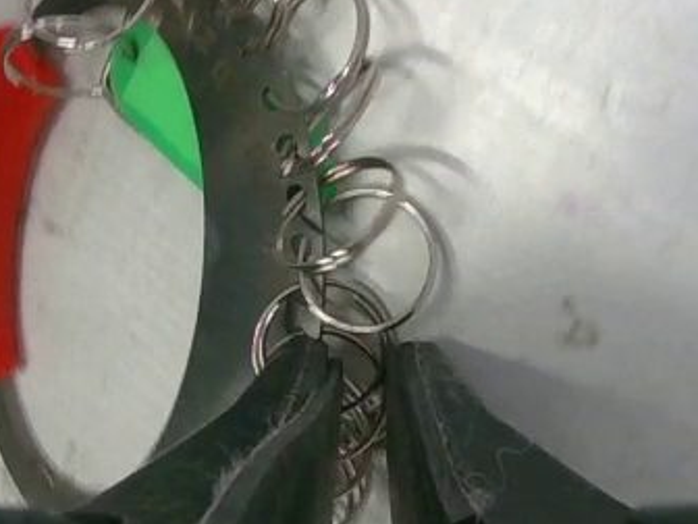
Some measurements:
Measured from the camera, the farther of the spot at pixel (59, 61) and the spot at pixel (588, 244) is the spot at pixel (59, 61).
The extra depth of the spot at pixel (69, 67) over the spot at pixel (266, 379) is 2 inches.
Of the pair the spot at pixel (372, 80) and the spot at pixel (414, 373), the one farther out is the spot at pixel (372, 80).
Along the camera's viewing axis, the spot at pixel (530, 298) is 5 inches out.
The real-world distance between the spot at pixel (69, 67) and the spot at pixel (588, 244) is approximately 4 inches.
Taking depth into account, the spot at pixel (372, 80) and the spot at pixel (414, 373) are 2 inches apart.
